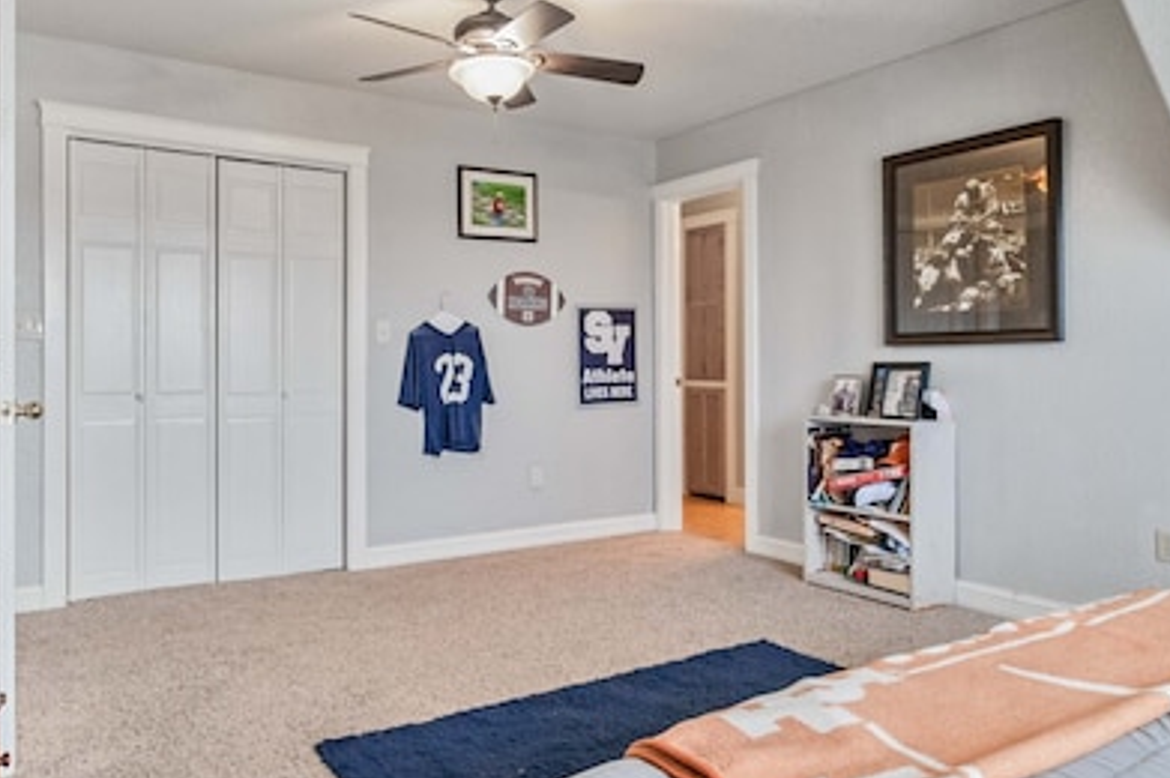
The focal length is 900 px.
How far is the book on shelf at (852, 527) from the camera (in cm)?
411.7
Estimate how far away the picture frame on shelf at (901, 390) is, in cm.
408.2
